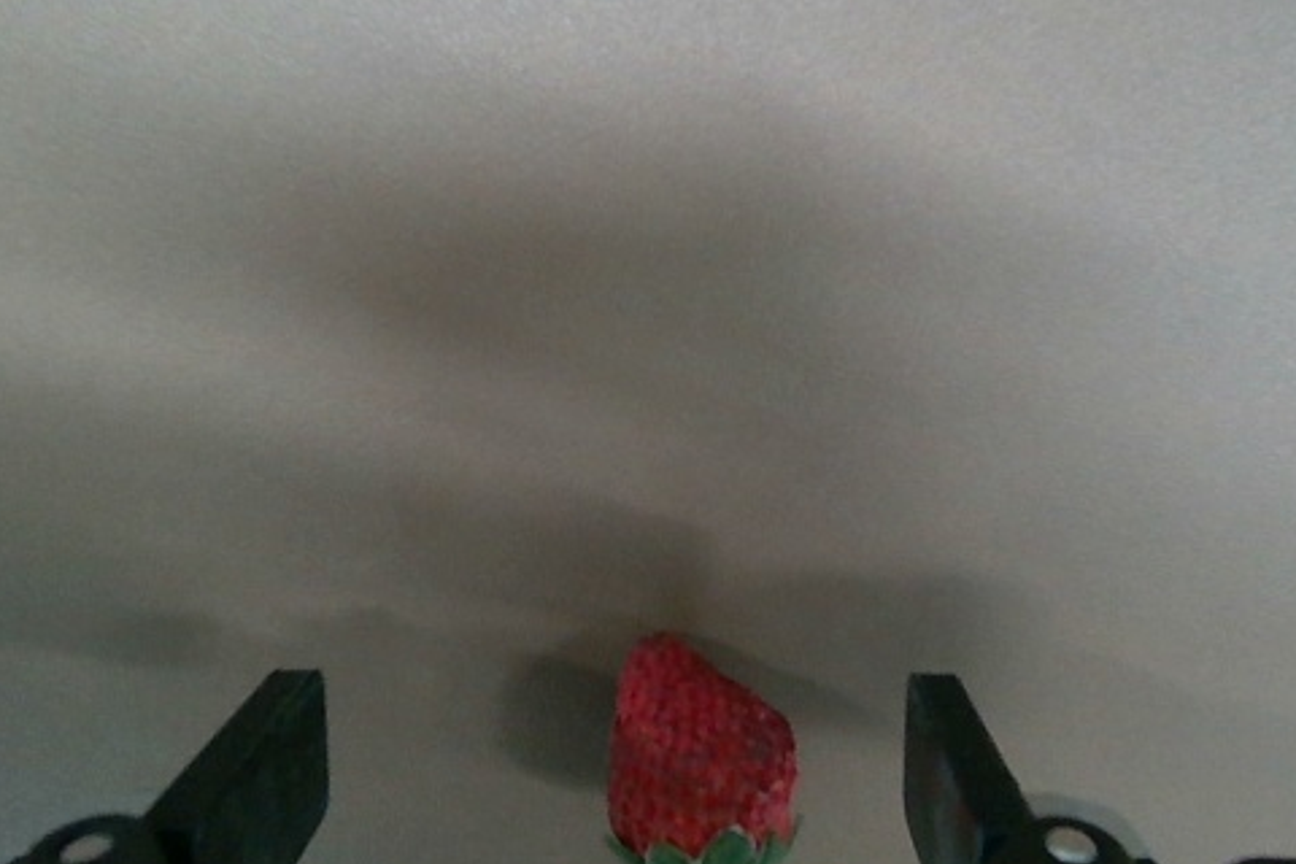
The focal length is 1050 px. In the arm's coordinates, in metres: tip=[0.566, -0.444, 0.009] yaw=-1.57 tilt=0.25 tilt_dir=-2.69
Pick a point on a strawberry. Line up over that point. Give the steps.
Strawberry: at (703, 754)
Spot straight below the gripper: (617, 701)
Offset right in the image: about 0.011 m
Offset up in the image: about 0.006 m (as if seen from straight overhead; perspective puts the point's pixel below the landing spot)
Image right, in the arm's axes = (cos(yaw), sin(yaw)) = (cos(-1.57), sin(-1.57)) = (0.001, -1.000)
Image up, in the arm's axes = (-sin(yaw), cos(yaw)) = (1.000, 0.001)
Move = offset right * image right + offset up * image up = 0.011 * (0.001, -1.000) + 0.006 * (1.000, 0.001) = (0.006, -0.011) m
New position = tip + move = (0.566, -0.444) + (0.006, -0.011) = (0.572, -0.455) m
Distance to move = sqrt(0.006^2 + (-0.011)^2) = 0.013 m
Lined up before the move (within 0.02 m)? 0.013 < 0.02, so yes
